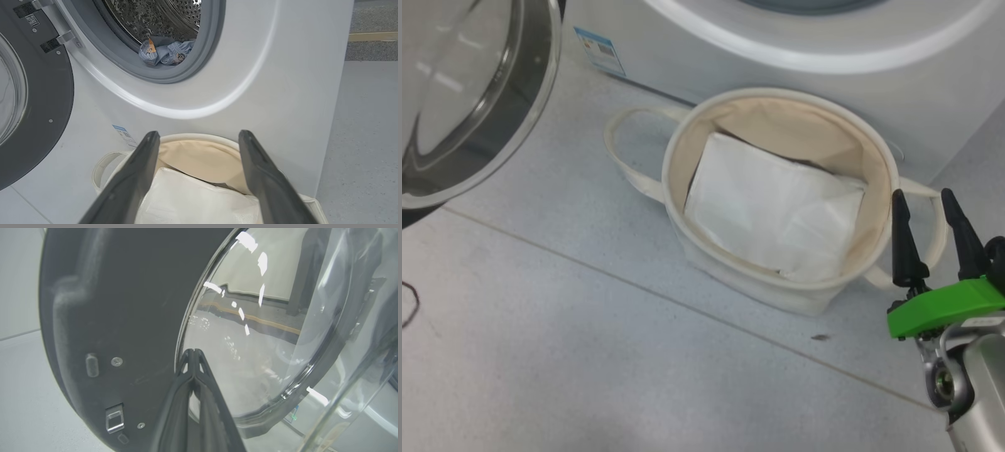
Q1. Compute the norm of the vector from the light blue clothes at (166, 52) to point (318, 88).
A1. 33.2 cm

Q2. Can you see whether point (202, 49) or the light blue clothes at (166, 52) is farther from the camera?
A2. the light blue clothes at (166, 52)

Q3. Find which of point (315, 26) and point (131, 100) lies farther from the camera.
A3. point (131, 100)

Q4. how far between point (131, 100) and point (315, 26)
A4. 44.2 cm

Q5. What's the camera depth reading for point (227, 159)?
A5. 42.9 cm

